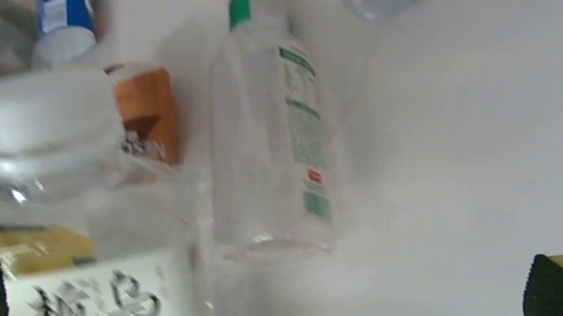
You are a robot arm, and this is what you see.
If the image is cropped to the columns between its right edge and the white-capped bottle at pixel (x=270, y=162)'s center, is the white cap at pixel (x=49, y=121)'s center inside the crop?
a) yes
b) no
b

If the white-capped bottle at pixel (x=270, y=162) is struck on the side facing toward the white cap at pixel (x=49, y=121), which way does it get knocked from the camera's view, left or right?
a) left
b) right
b

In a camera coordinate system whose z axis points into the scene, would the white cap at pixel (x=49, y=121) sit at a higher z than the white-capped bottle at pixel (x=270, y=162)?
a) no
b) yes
a

